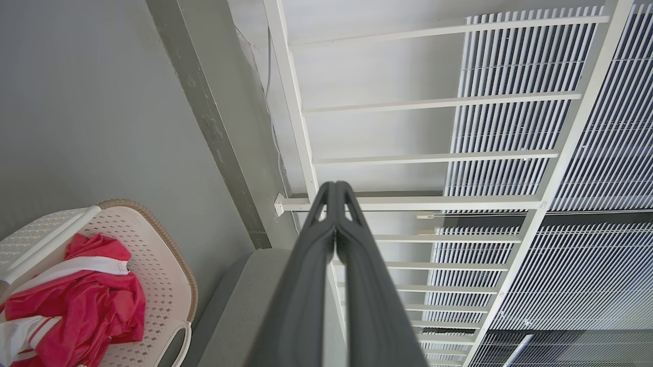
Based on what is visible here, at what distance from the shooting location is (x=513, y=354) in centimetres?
160.3

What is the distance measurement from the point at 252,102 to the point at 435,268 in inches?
42.15

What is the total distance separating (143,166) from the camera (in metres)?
0.52

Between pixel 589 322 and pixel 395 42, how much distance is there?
6.197 feet

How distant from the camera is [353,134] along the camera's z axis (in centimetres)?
107.4

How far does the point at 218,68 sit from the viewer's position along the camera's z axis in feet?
2.20

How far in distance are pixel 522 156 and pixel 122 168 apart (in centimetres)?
105.8

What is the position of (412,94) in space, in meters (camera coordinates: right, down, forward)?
(0.328, -0.309, 0.942)

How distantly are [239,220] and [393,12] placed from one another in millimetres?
857

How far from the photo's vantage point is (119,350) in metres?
0.40

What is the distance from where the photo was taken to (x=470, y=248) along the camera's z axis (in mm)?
1101

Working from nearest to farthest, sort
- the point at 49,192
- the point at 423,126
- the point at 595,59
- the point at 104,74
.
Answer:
the point at 49,192, the point at 104,74, the point at 595,59, the point at 423,126

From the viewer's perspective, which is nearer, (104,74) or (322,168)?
(104,74)

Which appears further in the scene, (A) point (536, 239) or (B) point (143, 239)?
(A) point (536, 239)

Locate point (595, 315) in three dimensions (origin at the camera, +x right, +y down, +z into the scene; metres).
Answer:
(1.514, 0.787, 1.289)

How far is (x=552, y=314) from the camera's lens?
1.32 m

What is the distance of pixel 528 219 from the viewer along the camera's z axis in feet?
3.00

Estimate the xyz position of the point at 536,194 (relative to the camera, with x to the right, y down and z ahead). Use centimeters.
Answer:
(75.5, 6.6, 86.8)

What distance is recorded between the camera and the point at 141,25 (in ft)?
1.69

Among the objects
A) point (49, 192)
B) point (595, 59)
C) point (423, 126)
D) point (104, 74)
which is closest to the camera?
point (49, 192)

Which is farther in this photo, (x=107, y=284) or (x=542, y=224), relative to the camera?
(x=542, y=224)

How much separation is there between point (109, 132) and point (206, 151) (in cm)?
27.5

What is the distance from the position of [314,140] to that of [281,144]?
144 mm
